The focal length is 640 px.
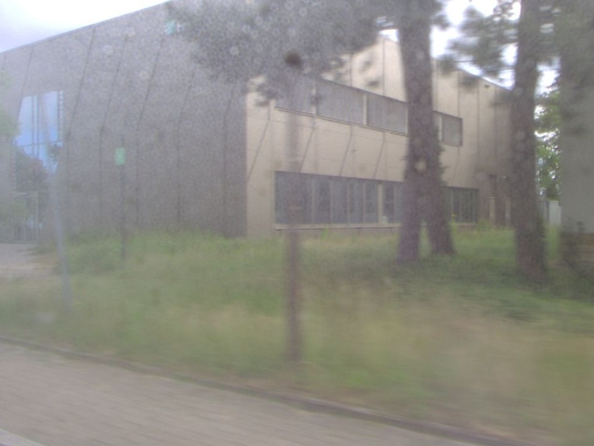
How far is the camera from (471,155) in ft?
127

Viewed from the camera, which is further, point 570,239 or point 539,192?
point 570,239

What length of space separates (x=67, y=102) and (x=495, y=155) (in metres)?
26.0

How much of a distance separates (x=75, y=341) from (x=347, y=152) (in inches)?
886

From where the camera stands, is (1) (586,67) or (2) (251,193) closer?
(1) (586,67)

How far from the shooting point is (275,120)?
997 inches

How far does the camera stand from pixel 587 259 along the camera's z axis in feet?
52.3

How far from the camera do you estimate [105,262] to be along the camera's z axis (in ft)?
57.8

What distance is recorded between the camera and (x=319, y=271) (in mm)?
14066

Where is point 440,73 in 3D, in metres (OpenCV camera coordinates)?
(1.76, -1.75, 7.62)

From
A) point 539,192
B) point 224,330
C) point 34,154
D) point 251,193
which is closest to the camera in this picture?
point 224,330

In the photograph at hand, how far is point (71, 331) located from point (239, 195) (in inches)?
673

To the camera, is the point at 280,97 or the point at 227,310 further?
the point at 280,97

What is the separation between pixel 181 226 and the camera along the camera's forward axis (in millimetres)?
23721

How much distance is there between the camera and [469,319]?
7490 millimetres

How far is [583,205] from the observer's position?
16.0m

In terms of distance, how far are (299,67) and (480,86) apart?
277 centimetres

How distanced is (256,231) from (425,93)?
12073 mm

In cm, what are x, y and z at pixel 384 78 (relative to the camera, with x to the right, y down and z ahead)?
(134, -209, 952)

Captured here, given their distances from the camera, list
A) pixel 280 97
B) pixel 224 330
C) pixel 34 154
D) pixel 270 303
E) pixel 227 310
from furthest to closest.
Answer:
1. pixel 34 154
2. pixel 280 97
3. pixel 270 303
4. pixel 227 310
5. pixel 224 330

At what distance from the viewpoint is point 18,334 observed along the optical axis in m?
7.95

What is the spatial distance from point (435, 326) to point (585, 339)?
63.1 inches

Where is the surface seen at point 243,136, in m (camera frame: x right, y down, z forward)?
(-1.97, -3.15, 24.42)
